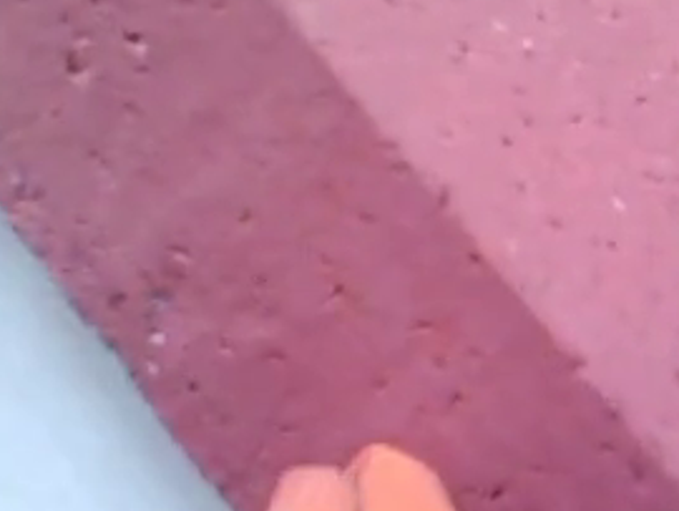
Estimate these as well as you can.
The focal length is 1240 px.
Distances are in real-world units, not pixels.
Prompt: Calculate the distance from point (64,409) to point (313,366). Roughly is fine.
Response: 0.09 m

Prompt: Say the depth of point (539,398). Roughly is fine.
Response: 0.11 m

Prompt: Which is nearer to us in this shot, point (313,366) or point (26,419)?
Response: point (313,366)

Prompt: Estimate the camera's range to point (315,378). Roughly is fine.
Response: 0.12 m

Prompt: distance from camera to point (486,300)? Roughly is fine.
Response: 0.11 m

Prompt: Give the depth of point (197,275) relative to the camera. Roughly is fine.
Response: 0.13 m

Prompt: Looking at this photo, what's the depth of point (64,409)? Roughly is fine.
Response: 0.20 m

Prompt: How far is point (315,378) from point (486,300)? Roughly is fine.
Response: 0.02 m

